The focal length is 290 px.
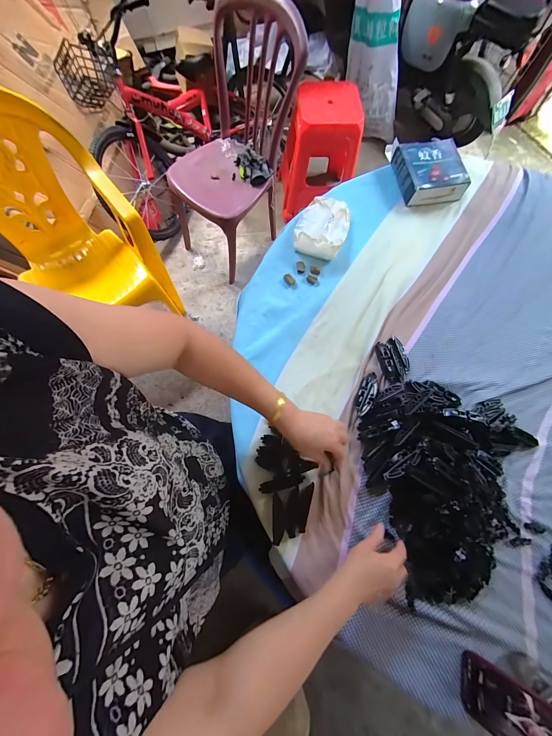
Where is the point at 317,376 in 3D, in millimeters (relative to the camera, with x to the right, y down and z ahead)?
(84, 17, 586)

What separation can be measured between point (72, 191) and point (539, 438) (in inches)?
79.13

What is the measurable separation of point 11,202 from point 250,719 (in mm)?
1534

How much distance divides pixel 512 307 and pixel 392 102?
1.981m

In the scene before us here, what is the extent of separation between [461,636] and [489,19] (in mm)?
2637

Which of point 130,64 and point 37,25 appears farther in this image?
point 130,64

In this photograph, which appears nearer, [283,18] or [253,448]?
[253,448]

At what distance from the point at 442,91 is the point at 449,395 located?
2.354 meters

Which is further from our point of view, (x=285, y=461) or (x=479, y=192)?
(x=479, y=192)

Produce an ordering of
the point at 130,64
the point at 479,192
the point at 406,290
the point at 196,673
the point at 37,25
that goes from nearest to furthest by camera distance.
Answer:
1. the point at 196,673
2. the point at 406,290
3. the point at 479,192
4. the point at 37,25
5. the point at 130,64

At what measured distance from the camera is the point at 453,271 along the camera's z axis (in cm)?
66.6

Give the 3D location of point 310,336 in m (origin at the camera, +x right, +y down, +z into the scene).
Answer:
(0.073, -0.067, 0.606)

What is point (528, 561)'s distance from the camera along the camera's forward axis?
0.506 m

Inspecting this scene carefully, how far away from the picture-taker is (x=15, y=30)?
4.248ft

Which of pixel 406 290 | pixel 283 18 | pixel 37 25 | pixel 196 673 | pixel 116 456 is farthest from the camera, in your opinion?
pixel 37 25

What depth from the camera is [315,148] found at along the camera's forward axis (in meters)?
1.518

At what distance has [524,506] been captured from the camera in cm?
53.2

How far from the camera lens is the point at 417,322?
62.5 centimetres

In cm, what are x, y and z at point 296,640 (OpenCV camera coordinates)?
(2.3, 31.6, 33.6)

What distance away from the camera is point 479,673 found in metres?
0.442

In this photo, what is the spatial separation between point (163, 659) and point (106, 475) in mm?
171

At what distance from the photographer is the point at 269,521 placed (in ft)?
1.657

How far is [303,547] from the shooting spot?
1.667ft
